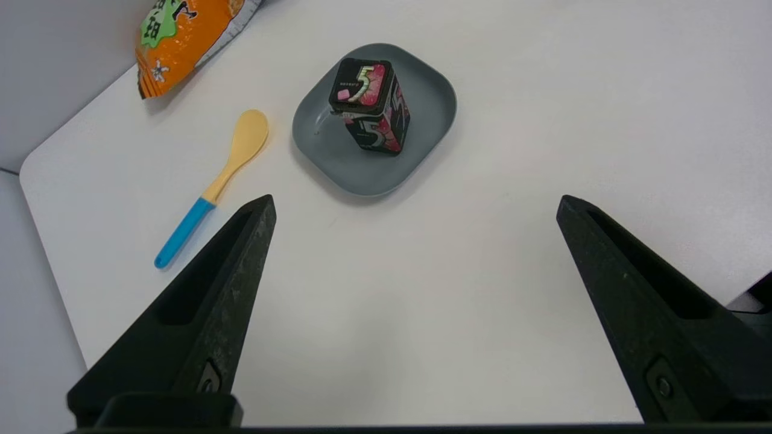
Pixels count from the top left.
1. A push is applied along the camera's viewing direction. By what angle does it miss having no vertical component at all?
68 deg
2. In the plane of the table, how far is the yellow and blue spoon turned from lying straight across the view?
65 deg
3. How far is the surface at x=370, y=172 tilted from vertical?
89 deg
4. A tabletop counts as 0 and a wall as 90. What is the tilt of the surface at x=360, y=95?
1 deg
